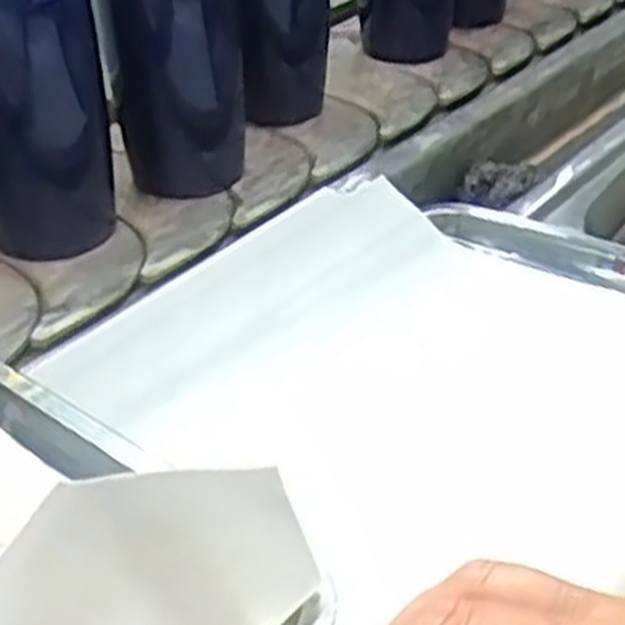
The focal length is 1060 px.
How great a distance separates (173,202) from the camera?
69.6cm

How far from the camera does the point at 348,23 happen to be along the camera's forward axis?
3.151 feet

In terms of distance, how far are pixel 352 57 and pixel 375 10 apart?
0.147 feet

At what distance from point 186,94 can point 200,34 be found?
0.041 metres

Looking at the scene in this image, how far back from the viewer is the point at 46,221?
644 mm

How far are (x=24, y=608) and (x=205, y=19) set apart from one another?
1.567 feet

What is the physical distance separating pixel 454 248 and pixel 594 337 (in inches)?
4.40

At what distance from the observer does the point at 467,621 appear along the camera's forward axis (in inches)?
8.52

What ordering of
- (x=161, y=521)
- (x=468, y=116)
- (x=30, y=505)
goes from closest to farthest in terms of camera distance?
1. (x=161, y=521)
2. (x=30, y=505)
3. (x=468, y=116)

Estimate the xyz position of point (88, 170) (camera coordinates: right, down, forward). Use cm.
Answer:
(-13.1, -8.3, 64.1)

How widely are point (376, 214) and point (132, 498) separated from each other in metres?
0.420

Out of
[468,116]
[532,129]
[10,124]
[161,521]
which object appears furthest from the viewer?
[532,129]

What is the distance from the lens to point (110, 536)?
283mm

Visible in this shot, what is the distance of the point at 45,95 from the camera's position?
23.99 inches

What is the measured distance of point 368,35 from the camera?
3.095 feet

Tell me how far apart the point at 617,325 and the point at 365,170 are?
0.678ft

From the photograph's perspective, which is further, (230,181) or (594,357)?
(230,181)

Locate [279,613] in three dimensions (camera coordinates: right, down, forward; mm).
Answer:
(-10, 98, 345)

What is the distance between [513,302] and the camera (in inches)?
25.68

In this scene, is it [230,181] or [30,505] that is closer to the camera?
[30,505]

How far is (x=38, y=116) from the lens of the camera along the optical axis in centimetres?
61.4

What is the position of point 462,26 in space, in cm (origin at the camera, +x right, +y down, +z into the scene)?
(13.7, -26.1, 96.3)

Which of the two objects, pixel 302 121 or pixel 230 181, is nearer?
pixel 230 181
